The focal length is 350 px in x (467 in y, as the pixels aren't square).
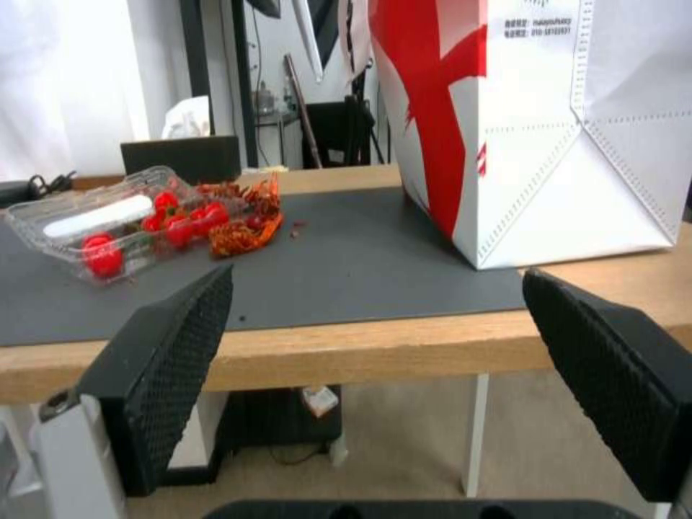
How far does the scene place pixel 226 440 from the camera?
120.7 centimetres

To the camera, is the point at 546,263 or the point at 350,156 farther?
the point at 350,156

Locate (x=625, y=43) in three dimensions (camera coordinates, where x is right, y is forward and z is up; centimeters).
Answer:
(23.2, 28.9, 13.4)

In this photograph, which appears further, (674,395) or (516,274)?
(516,274)

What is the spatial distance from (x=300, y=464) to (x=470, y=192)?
3.485 ft

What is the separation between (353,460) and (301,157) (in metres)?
1.96

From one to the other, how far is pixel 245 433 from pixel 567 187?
1.19m

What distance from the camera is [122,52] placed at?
31.49 inches

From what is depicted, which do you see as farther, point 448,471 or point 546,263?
point 448,471

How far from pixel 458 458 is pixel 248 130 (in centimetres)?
120.7

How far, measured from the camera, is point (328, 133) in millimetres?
2726

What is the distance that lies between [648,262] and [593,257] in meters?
0.04

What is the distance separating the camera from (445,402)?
4.547 ft

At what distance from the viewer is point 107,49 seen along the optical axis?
79.6 cm

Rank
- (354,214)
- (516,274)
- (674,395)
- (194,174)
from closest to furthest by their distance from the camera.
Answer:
1. (674,395)
2. (516,274)
3. (354,214)
4. (194,174)

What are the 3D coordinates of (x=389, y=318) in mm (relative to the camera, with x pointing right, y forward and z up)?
(32, 266, -34)

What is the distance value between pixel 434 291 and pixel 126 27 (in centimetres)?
86.1

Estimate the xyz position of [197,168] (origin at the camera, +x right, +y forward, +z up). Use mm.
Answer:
(-329, 771, 150)

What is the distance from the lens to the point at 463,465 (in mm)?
1066

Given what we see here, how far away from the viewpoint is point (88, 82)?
2.537ft

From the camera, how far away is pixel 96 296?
0.33 m

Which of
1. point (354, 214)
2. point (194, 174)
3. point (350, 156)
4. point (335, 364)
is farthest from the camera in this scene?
point (350, 156)

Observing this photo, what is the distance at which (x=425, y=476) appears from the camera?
1125 mm
